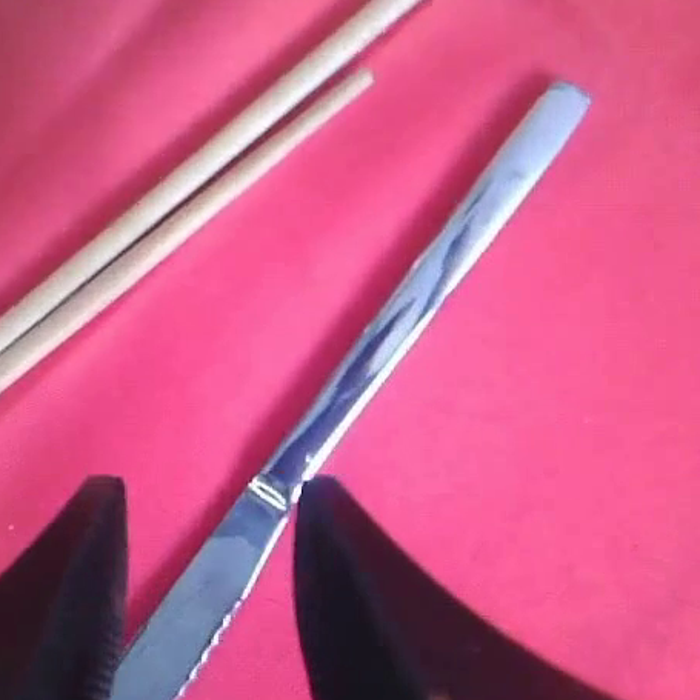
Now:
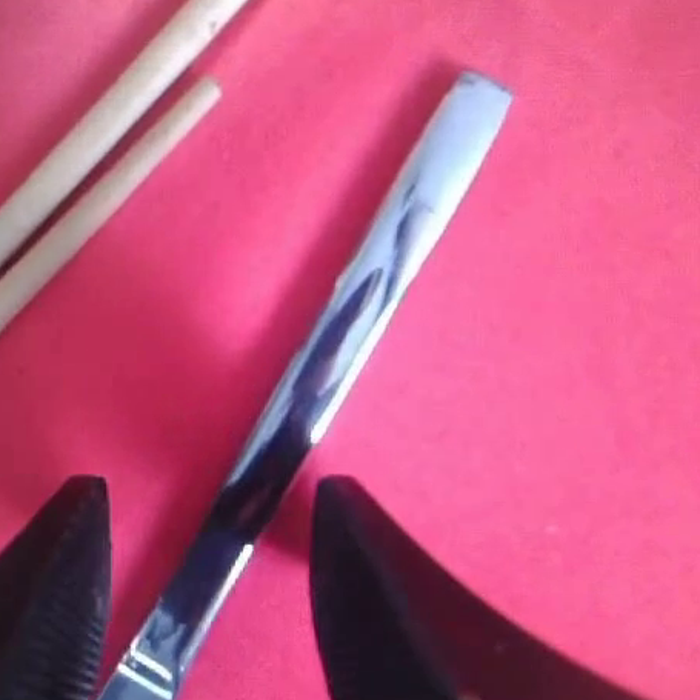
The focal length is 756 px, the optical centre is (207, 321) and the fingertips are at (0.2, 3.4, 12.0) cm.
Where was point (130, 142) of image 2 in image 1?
[296, 113]
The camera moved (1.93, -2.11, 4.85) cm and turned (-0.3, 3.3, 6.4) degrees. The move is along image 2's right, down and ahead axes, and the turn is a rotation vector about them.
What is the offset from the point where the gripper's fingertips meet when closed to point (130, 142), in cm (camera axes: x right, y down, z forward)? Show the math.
Match in image 1: (296, 113)
Lens distortion: small
Corrected for the turn = (296, 113) rotated by (0.3, -3.3, -6.4) degrees = (228, 103)
Parallax in x = 228 - 130 = 98 px
Pixels from centre = 228 - 207 = 21 px
Depth = (focal length · move right - pixels from centre · move ahead) / parallax = (756 · 1.93 - 21 · 4.85) / 98 = (1459.08 - 101.85) / 98 = 1357.23 / 98 = 13.8 cm
Right of the camera = (x - centre x) · depth / focal length = (130 - 207) · 13.8 / 756 = -1.4 cm
Down from the camera = (y - centre y) · depth / focal length = (142 - 321) · 13.8 / 756 = -3.3 cm
From the fingertips = (right, down, depth) - fingertips = (-1.4, -3.3, 13.8) - (0.2, 3.4, 12.0) = (-1.6, -6.7, 1.8) cm
If I closed now, would that point be between the fingertips? no
